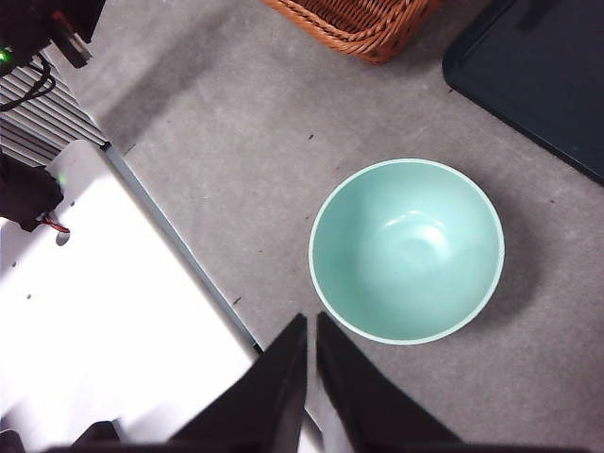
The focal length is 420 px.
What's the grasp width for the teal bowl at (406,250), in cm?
11.6 cm
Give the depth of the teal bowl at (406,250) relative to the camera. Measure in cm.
31.9 cm
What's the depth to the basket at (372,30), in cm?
31.4 cm
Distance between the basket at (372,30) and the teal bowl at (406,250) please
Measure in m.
0.164 m
